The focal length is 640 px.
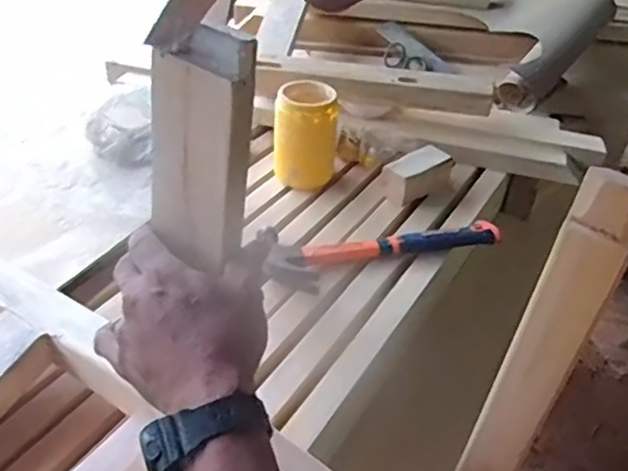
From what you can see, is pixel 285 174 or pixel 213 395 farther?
pixel 285 174

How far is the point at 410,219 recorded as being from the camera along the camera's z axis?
96.3 centimetres

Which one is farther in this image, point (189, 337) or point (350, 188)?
point (350, 188)

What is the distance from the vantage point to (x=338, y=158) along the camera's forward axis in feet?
3.430

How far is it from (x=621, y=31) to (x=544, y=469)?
1063 mm

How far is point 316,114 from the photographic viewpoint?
912 mm

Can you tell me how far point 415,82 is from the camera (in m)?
1.045

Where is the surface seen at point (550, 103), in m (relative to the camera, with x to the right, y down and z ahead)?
(0.451, -0.253, 1.191)

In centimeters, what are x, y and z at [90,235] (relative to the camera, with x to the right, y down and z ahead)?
(-29.1, -0.1, 83.7)

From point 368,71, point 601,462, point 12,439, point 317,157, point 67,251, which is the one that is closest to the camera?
point 12,439

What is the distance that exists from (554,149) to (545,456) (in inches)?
36.76

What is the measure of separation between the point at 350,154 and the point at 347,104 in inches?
3.66

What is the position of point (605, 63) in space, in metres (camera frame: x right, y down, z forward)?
(0.606, -0.357, 1.292)

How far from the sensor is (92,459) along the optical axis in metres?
0.565

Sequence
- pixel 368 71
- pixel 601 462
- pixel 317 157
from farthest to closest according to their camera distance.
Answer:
pixel 601 462, pixel 368 71, pixel 317 157

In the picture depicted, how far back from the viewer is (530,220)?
3.603 feet

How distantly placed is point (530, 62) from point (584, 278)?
89.3 centimetres

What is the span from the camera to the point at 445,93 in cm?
103.7

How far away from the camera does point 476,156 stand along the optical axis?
1045mm

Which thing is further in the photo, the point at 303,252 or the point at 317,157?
the point at 317,157

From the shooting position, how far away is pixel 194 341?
0.387 m

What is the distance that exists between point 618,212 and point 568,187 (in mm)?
827

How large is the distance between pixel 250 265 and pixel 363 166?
0.626 meters
